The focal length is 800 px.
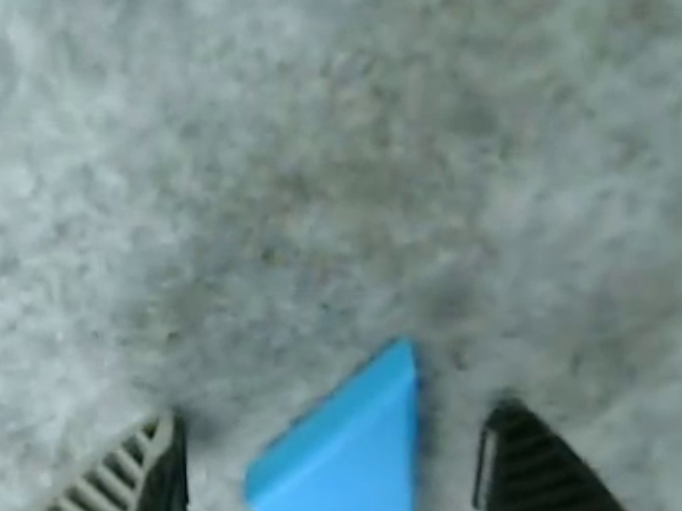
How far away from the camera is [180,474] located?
11.2 cm

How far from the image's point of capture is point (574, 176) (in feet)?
0.304

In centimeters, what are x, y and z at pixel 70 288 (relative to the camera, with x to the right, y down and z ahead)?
(-3.5, 0.4, 10.0)

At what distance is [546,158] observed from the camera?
0.092 meters

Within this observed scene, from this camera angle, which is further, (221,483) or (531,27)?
(221,483)

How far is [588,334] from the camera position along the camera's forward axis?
10.5 centimetres

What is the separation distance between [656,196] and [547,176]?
12 millimetres

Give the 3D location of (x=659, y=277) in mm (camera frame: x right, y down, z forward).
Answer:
(38, 3, 101)

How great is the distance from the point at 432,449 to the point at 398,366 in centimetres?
2.0

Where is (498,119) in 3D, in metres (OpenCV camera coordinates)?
(0.017, -0.014, 0.089)

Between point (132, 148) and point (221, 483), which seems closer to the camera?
point (132, 148)

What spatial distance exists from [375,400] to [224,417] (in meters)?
0.023

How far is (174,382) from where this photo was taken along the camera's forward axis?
0.109 m

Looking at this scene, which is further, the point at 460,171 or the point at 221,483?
the point at 221,483

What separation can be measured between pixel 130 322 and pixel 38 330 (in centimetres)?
1.3

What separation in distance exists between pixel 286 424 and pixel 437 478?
0.96 inches

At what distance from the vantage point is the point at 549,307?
10.3cm

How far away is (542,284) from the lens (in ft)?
0.332

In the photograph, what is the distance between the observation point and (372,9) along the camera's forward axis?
0.083m

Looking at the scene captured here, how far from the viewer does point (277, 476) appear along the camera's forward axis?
0.115 m

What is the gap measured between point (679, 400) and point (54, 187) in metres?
0.086
